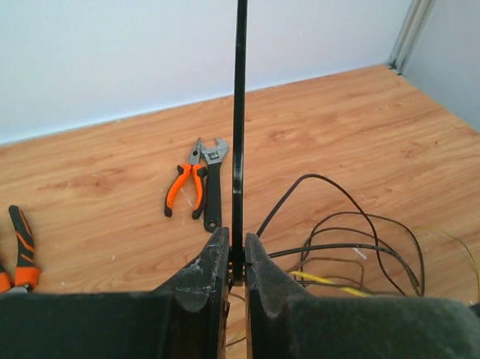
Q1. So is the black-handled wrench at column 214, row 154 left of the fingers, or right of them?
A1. Left.

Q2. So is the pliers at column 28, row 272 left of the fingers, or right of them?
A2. Left.

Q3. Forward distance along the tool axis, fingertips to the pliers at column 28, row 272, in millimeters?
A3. Approx. 86 millimeters.

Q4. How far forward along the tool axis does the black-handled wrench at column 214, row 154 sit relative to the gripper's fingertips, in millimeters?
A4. Approx. 311 millimeters.

